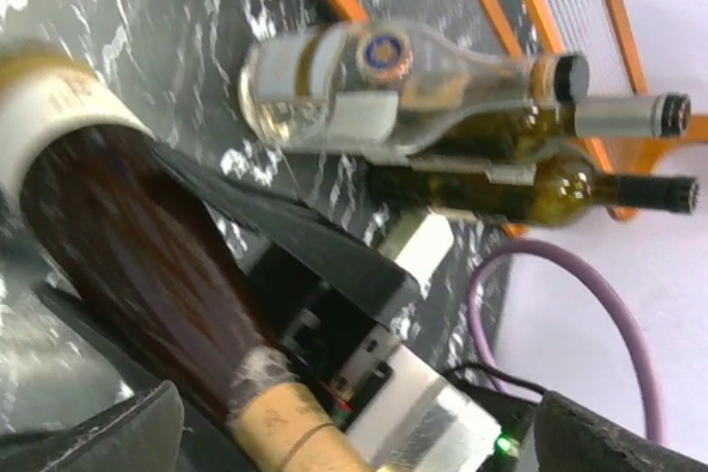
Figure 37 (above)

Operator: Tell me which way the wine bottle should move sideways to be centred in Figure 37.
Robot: right
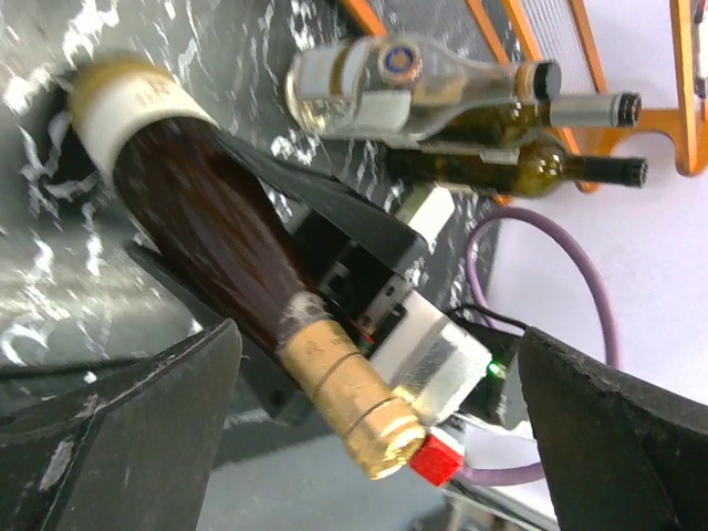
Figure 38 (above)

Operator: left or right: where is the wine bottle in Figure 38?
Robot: left
